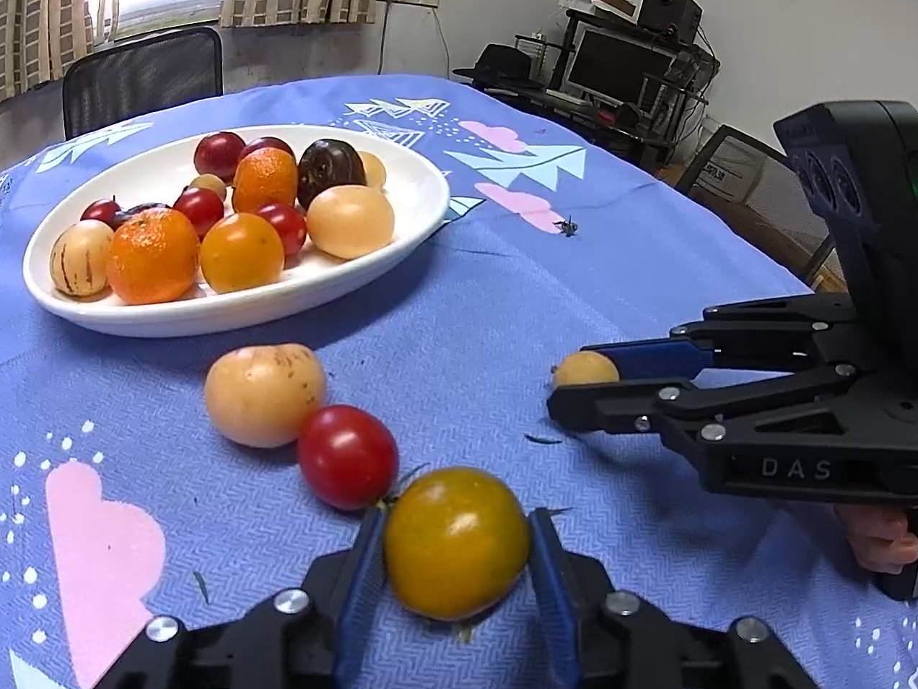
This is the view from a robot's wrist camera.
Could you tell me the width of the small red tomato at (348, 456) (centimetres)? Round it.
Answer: 3 centimeters
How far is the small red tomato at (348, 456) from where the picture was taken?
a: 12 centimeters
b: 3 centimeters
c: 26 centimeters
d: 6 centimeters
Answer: a: 12 centimeters
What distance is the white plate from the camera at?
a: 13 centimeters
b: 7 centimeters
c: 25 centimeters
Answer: c: 25 centimeters
